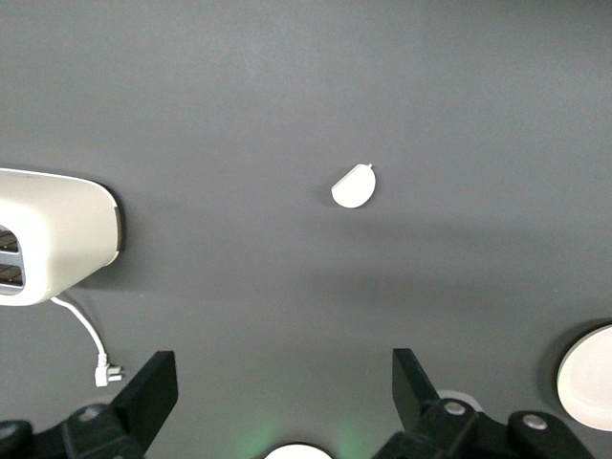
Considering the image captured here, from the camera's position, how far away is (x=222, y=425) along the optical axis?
674 mm

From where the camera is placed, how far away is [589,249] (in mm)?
535

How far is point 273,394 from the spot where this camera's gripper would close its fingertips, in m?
0.53

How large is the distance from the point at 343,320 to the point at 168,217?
0.32 metres

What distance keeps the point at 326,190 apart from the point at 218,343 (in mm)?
317

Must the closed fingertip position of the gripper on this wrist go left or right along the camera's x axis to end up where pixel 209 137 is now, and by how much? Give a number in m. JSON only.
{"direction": "left", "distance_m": 0.130}

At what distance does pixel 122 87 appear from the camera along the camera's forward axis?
51.0 centimetres

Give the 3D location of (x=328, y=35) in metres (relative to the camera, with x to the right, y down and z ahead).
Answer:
(0.025, -0.255, 0.475)

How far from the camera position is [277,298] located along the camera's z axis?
1.940 feet

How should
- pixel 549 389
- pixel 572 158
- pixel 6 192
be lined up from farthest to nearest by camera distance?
pixel 549 389 > pixel 572 158 > pixel 6 192

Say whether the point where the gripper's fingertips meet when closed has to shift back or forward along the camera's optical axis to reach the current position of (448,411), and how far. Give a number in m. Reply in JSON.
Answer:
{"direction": "back", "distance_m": 0.061}

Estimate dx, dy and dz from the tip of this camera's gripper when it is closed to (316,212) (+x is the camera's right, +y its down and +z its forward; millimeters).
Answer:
(21, -93, 382)

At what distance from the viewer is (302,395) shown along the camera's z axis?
25.33 inches

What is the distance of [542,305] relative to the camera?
1.857 feet

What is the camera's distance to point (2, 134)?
540 mm

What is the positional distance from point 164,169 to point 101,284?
228 millimetres

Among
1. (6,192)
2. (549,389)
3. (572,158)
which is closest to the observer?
(6,192)

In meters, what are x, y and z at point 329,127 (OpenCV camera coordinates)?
(0.028, -0.146, 0.509)

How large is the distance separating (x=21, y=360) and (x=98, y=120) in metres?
0.47

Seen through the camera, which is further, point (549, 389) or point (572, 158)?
point (549, 389)

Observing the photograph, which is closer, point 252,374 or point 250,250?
point 250,250

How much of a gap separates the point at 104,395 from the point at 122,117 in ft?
1.63

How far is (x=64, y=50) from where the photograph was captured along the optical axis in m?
0.50

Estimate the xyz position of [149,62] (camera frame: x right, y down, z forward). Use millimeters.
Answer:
(-216, -232, 499)

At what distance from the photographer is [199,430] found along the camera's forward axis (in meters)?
0.68

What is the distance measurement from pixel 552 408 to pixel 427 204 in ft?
1.40

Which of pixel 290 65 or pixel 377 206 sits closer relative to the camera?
pixel 290 65
